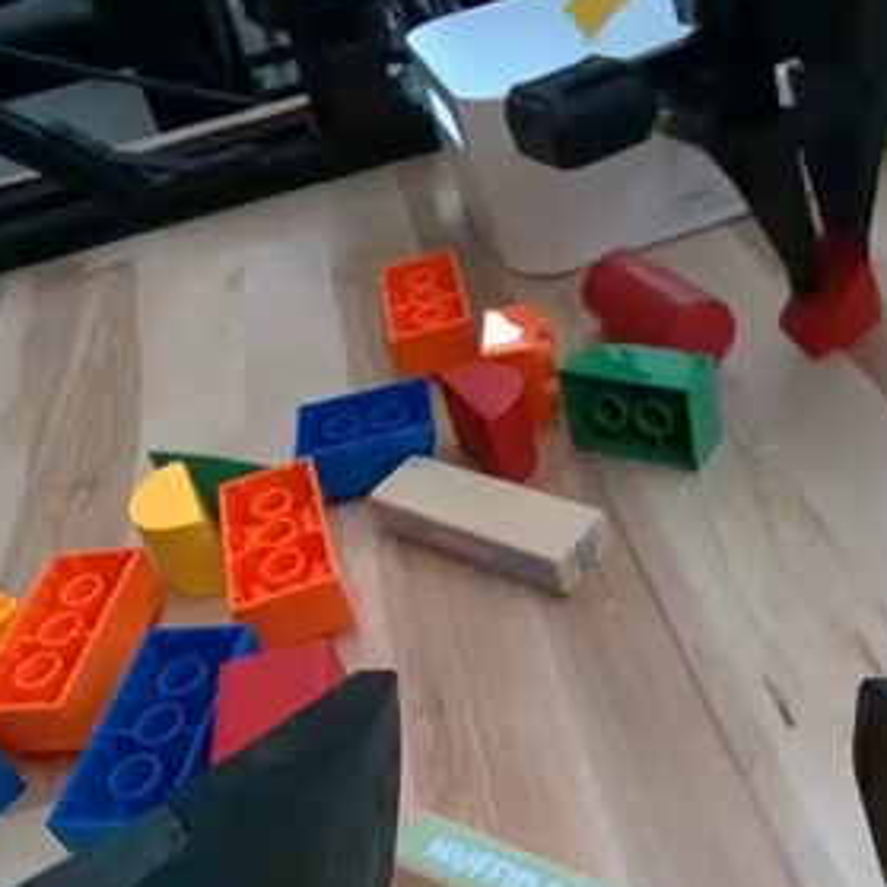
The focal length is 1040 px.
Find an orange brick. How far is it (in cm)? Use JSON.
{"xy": [39, 694], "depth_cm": 28.1}
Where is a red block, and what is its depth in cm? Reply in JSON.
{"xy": [275, 678], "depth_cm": 25.5}
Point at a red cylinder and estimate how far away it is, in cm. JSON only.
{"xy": [646, 306], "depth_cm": 36.3}
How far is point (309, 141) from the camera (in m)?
0.591
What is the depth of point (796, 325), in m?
0.370
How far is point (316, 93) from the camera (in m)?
0.576
